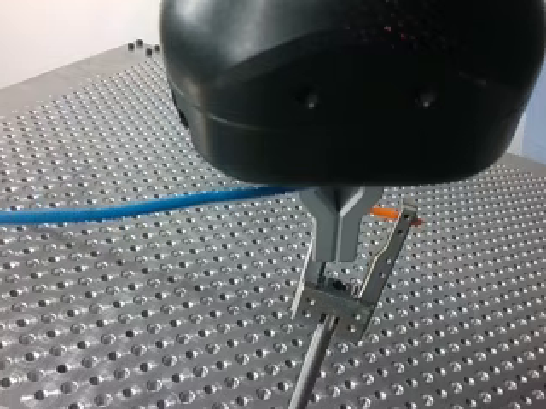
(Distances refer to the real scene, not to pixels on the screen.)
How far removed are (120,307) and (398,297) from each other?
0.215 meters

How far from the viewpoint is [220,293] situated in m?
0.378

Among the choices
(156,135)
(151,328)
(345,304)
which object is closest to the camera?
(345,304)

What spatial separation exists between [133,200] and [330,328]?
0.288 m

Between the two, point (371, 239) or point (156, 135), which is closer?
point (371, 239)

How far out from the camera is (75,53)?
1.366 meters

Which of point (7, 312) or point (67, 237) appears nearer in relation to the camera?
point (7, 312)

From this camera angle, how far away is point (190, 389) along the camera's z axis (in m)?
0.302

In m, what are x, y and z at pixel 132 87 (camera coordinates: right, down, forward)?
(-0.182, -0.152, 0.689)

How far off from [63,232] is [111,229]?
0.114 ft

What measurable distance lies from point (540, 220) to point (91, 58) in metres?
0.629

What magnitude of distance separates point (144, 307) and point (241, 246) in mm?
112

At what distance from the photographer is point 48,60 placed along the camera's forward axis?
1.407 metres

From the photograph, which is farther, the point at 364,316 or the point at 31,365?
the point at 31,365

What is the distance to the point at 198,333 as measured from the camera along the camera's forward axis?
1.127ft

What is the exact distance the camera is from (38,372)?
0.293 meters

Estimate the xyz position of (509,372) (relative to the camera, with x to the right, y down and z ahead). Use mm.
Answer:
(171, 121, 366)

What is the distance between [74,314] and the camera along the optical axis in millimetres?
337

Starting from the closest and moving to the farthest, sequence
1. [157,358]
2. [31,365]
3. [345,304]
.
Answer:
1. [345,304]
2. [31,365]
3. [157,358]

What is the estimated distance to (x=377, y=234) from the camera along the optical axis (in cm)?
49.6

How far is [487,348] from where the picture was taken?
0.384 meters

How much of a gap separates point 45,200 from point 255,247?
17.5cm

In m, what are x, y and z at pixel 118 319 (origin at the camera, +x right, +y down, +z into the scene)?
(-0.100, 0.075, 0.340)
